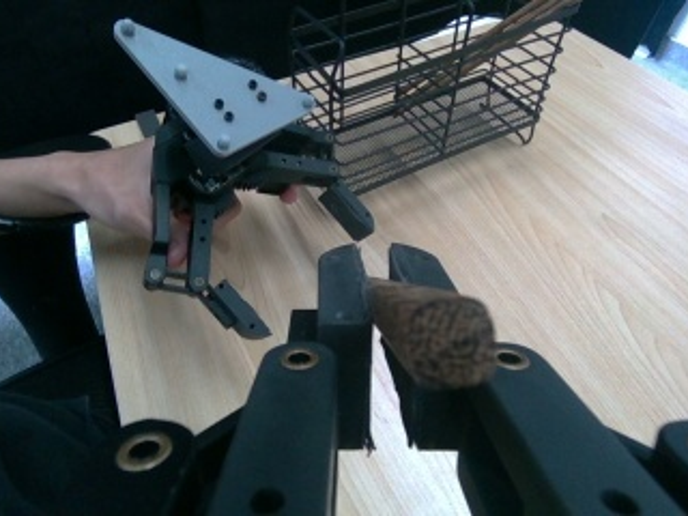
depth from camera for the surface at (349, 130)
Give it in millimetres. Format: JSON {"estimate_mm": 442}
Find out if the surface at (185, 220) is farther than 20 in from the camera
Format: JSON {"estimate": false}
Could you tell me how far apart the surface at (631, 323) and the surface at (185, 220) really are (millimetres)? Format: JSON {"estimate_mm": 298}
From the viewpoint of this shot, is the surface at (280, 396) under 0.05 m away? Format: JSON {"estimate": false}
